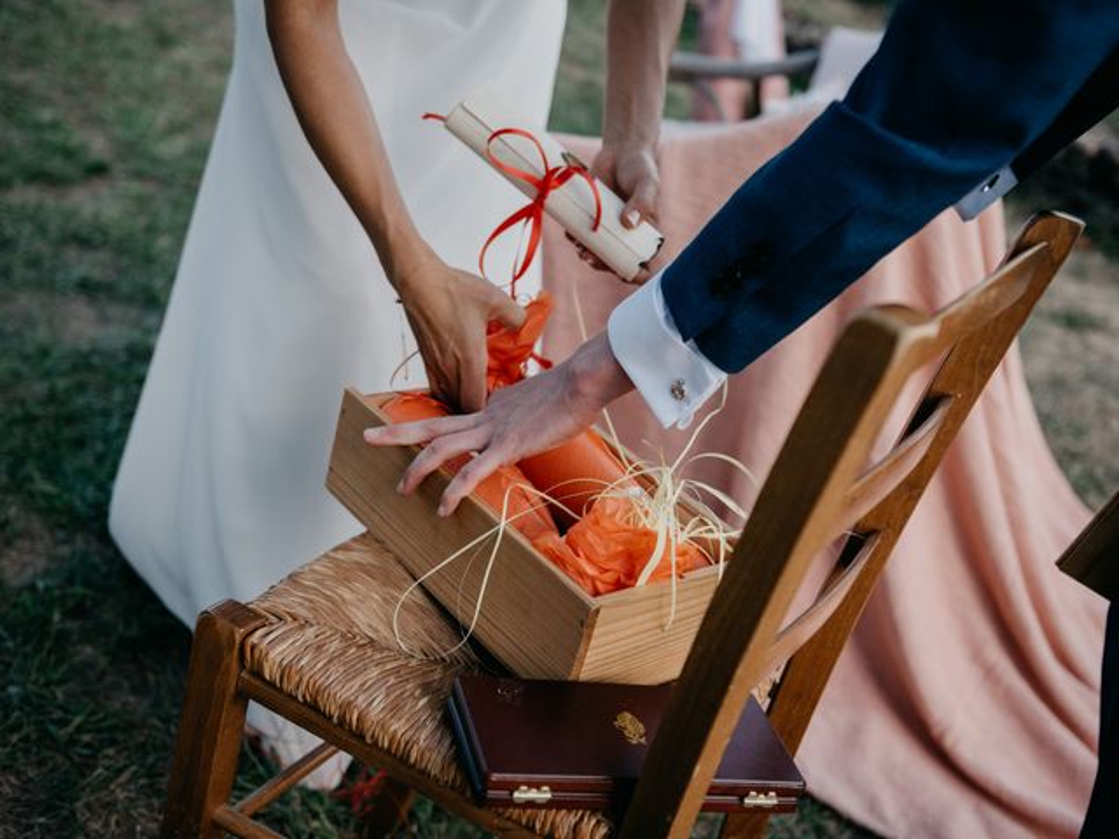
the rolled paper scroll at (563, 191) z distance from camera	138cm.
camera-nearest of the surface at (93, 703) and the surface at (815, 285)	The surface at (815, 285).
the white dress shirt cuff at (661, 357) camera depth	110cm.
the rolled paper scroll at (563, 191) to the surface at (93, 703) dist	68cm.
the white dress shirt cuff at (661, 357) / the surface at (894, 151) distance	20cm.
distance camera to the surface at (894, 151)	101cm.
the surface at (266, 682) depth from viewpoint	115cm.
